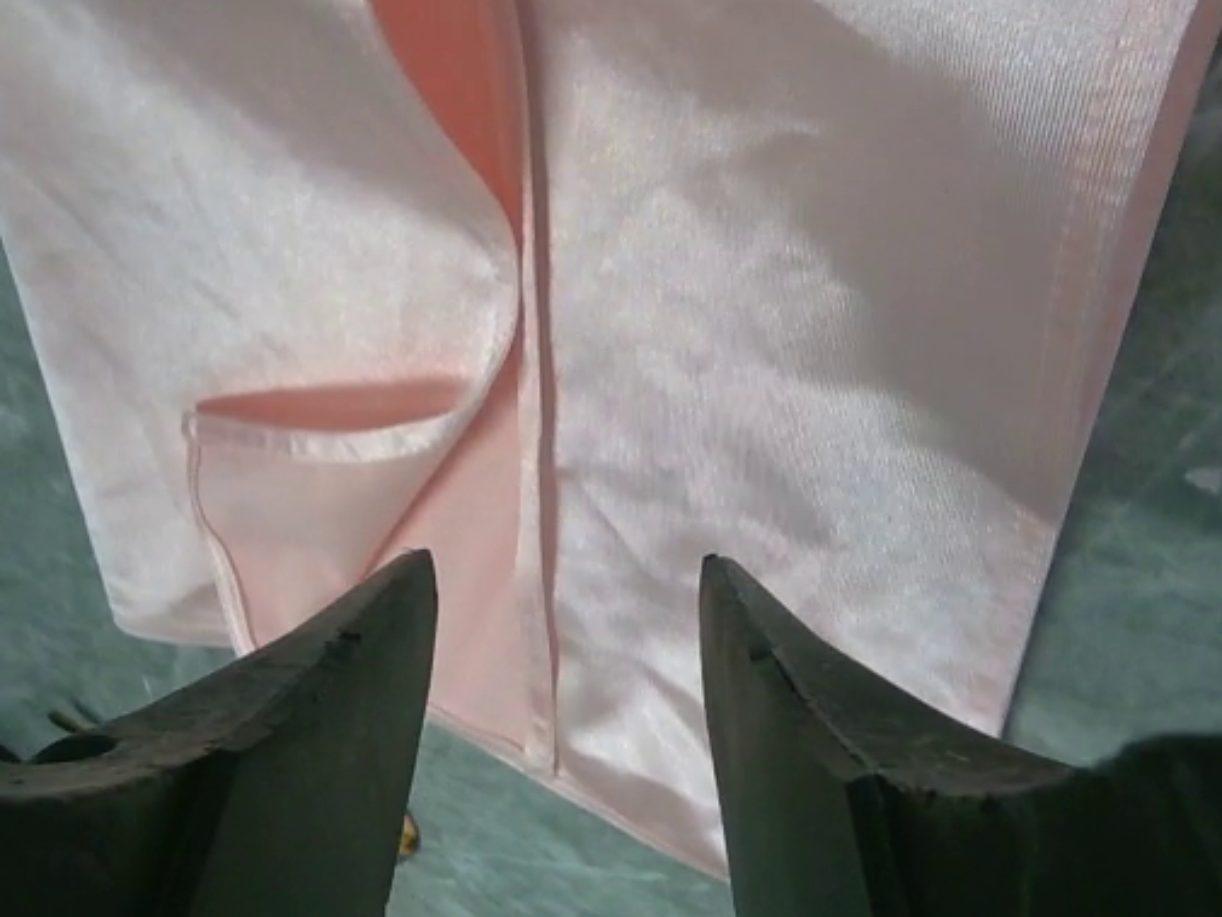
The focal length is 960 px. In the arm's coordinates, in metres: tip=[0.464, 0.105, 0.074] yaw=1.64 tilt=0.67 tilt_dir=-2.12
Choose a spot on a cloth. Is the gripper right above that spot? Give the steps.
Cloth: pixel (569, 238)
Where the gripper would land: (724, 440)
Offset right in the picture ≈ -0.036 m
Offset up in the picture ≈ 0.036 m
Picture right, in the arm's axes = (cos(yaw), sin(yaw)) = (cos(1.64), sin(1.64)) = (-0.069, 0.998)
Picture up, in the arm's axes = (-sin(yaw), cos(yaw)) = (-0.998, -0.069)
Move = offset right * picture right + offset up * picture up = -0.036 * (-0.069, 0.998) + 0.036 * (-0.998, -0.069) = (-0.033, -0.038) m
New position = tip + move = (0.464, 0.105) + (-0.033, -0.038) = (0.431, 0.067) m
Length of the move = sqrt((-0.033)^2 + (-0.038)^2) = 0.050 m
Lined up (within 0.02 m)? 0.050 >= 0.02, so no
